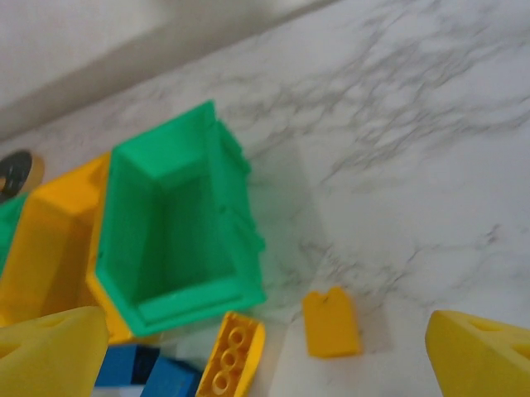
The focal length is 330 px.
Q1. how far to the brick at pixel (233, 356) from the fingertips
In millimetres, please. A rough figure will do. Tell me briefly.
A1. The brick at pixel (233, 356) lies roughly 174 mm from the fingertips.

